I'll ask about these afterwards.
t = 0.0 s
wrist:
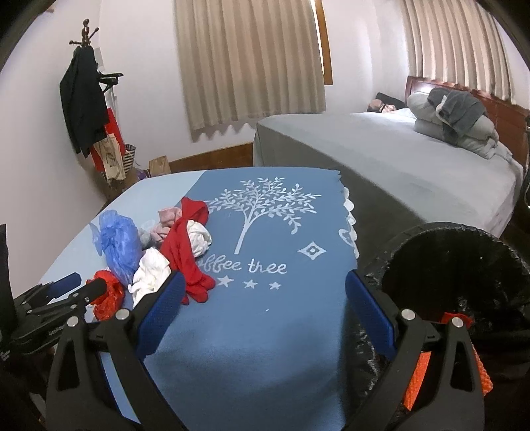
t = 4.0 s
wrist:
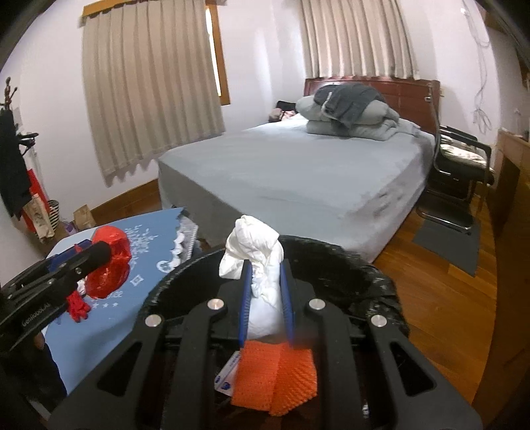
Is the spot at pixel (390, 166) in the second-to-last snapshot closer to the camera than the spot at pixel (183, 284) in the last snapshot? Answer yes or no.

no

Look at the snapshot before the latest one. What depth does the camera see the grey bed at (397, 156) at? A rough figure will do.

around 622 millimeters

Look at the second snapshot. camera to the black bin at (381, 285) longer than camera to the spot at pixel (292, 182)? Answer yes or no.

no

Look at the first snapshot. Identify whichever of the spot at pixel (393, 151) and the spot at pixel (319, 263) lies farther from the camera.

the spot at pixel (393, 151)

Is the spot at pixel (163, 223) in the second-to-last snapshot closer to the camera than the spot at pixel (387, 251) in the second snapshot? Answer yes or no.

yes

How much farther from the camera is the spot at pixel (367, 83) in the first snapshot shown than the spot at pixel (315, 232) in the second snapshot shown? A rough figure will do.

1624 millimeters

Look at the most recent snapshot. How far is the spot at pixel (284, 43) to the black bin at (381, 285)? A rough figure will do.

around 3354 millimeters

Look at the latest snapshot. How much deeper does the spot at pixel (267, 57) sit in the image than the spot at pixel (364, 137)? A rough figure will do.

around 1151 millimeters

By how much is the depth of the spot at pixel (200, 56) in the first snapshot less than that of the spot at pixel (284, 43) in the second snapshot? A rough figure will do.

760 millimeters

